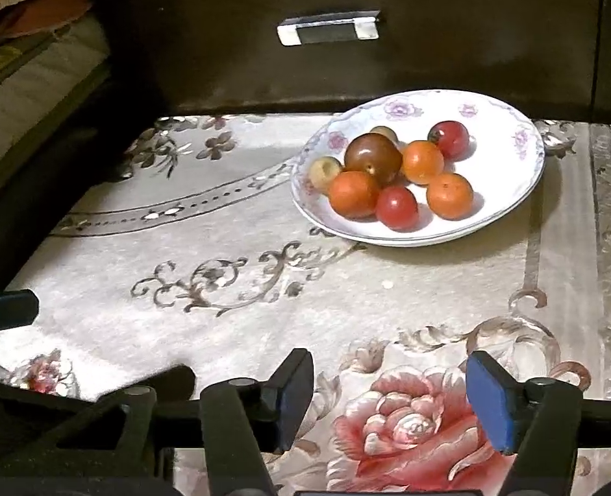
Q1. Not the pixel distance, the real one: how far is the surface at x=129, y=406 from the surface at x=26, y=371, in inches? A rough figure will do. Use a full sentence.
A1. The estimated distance from the surface at x=26, y=371 to the surface at x=129, y=406 is 12 inches.

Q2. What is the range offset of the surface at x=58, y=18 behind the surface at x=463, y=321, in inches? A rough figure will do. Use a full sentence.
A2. The extra depth of the surface at x=58, y=18 over the surface at x=463, y=321 is 7 inches.

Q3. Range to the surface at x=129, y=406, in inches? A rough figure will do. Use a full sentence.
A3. The surface at x=129, y=406 is at a depth of 3 inches.

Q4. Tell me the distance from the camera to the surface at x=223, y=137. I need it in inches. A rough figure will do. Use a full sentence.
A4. Looking through the camera, the surface at x=223, y=137 is about 18 inches away.

